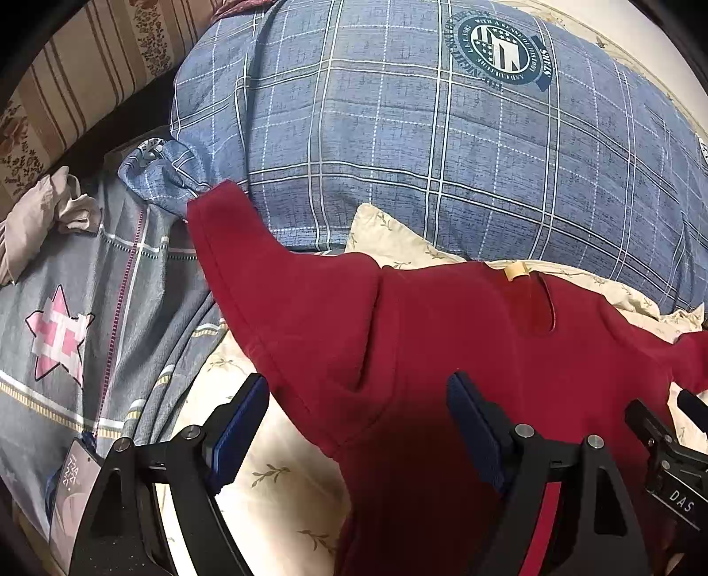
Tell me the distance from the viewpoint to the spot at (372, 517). From the viewpoint of this photo, the spot at (372, 517) is 9.7 centimeters away.
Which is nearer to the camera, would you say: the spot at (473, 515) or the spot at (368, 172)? Between the spot at (473, 515) and the spot at (368, 172), the one that comes first in depth is the spot at (473, 515).
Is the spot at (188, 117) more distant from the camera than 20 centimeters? yes
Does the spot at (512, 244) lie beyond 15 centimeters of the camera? yes
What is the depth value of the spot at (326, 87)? The depth at the spot at (326, 87) is 26.1 centimeters.
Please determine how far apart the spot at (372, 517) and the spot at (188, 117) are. From the spot at (372, 517) to the spot at (188, 117) it is 50.7 centimeters.
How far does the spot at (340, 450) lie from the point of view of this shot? The estimated depth of the spot at (340, 450) from the camera is 11.6 centimeters.
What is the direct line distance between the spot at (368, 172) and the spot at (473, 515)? The actual distance between the spot at (368, 172) and the spot at (473, 515) is close to 32.6 centimeters.
